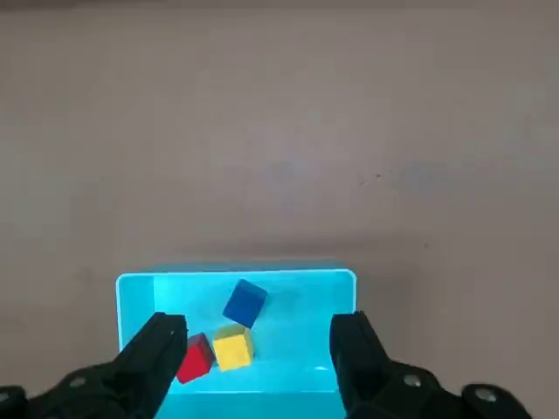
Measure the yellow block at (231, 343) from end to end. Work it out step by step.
True size ≈ 6.5 cm
Edge pixels: (228, 325), (237, 367)
Size in the image = √((237 - 228)² + (367 - 325)²) = 43 px
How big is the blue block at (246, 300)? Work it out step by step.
True size ≈ 5.7 cm
Edge pixels: (236, 321), (254, 286)
Size in the image = √((254 - 236)² + (321 - 286)²) = 39 px
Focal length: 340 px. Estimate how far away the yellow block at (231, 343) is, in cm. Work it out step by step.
Distance from the camera = focal length · true size / size in the image = 340 · 6.5 / 43 = 51.4 cm
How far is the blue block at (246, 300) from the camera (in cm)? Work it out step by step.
Distance from the camera = focal length · true size / size in the image = 340 · 5.7 / 39 = 49.7 cm
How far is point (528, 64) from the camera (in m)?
0.52
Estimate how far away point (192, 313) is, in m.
0.55
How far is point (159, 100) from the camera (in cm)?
52.8
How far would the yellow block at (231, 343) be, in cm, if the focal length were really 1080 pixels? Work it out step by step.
Distance from the camera = focal length · true size / size in the image = 1080 · 6.5 / 43 = 163.3 cm
